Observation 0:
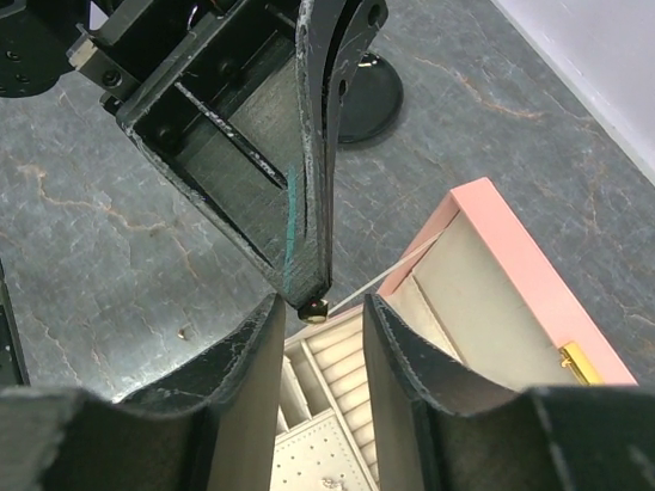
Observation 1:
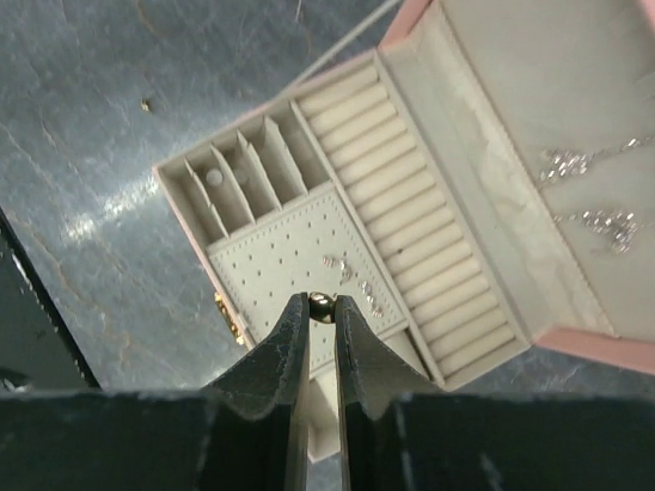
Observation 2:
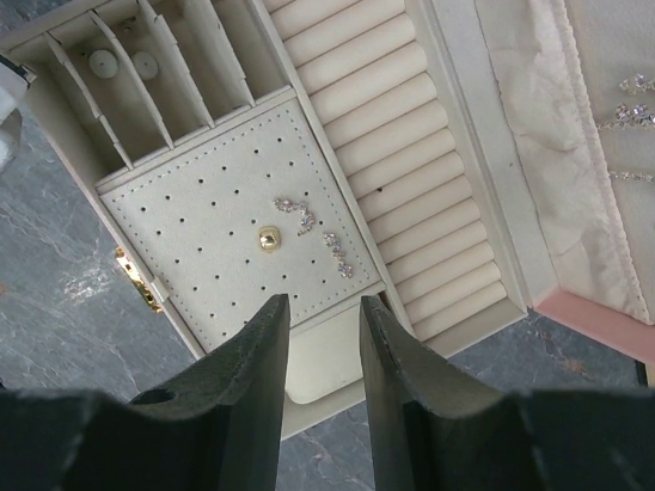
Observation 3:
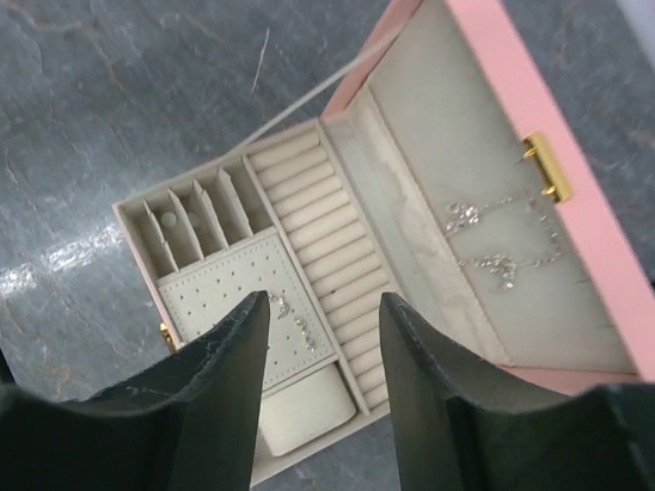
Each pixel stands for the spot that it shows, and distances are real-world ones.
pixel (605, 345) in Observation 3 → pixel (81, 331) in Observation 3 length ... 392 mm.
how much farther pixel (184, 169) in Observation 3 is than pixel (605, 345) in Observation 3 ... 199 mm.
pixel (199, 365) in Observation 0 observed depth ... 90 mm.
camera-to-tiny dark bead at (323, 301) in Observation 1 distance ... 141 mm.
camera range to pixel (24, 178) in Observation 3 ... 412 mm.
